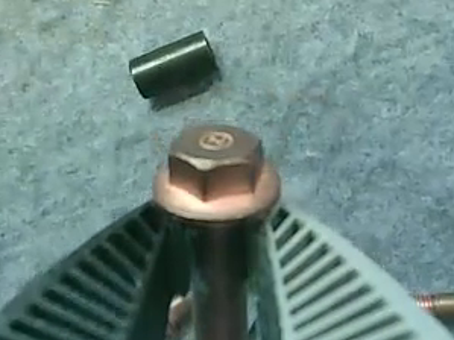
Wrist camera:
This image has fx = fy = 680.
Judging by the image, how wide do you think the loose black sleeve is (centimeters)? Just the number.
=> 1.9
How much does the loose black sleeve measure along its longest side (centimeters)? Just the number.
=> 3.5
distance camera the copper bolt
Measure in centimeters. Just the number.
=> 10.9
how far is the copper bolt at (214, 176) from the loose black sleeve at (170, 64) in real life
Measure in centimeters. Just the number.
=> 17.7
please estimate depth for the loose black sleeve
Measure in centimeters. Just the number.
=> 28.2
